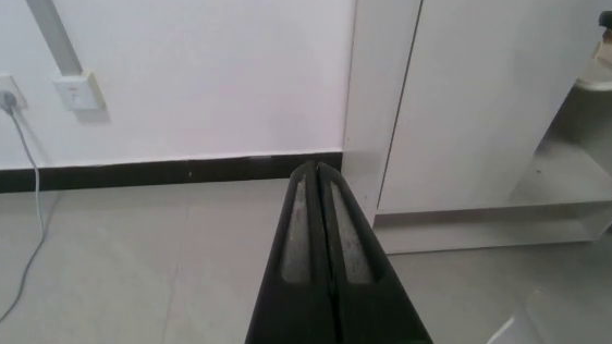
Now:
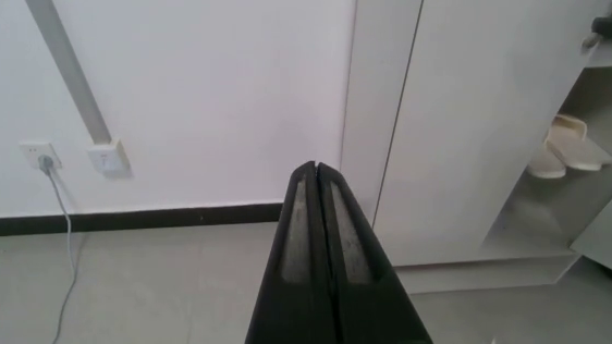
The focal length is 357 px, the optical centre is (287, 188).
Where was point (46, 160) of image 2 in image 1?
[7, 97]
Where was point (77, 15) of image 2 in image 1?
out of view
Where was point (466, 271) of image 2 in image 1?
[494, 227]
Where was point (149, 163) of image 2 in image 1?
[128, 103]
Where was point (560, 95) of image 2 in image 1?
out of view
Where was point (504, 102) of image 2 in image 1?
out of view
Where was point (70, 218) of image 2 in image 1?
[39, 172]
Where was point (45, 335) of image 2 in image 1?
[2, 300]
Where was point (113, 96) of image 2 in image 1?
[82, 12]
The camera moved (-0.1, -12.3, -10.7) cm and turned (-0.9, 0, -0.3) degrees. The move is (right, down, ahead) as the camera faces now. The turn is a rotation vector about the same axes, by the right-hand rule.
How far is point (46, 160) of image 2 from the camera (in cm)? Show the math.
Match in image 1: (7, 97)
Lens distortion: small
With the camera's turn undone = (7, 97) rotated by (0.9, 0, 0.3) degrees = (6, 90)
Shift in y = 90 - 160 = -70 px
Pixels from centre = 90 - 188 = -98 px
Depth = (focal length · move down - pixels from centre · move ahead) / shift = (357 · (-12.3) - (-98) · (-10.7)) / (-70) = (-4391.1 - 1048.6) / (-70) = -5439.7 / (-70) = 77.7 cm
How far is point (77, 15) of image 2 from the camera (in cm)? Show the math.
Match in image 1: out of view, so can't triangulate
Estimated depth ≈ 59.3 cm
